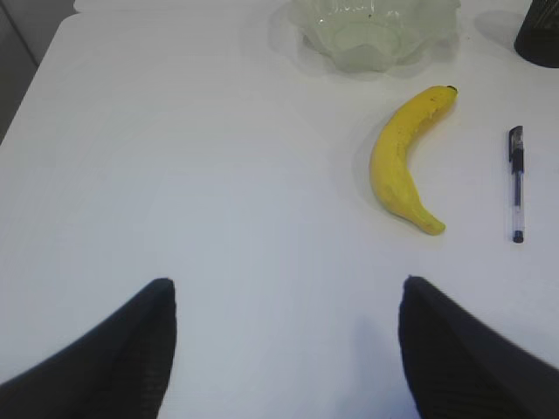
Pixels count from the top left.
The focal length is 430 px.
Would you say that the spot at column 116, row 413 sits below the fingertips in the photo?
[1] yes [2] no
1
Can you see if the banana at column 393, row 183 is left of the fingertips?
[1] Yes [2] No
2
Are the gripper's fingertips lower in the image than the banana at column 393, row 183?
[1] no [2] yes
2
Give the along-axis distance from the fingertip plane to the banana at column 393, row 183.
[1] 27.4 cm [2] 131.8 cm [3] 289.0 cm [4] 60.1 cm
1
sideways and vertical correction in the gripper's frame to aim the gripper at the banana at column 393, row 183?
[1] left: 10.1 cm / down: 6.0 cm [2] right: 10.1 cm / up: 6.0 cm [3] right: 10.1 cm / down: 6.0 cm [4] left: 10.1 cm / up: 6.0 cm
3
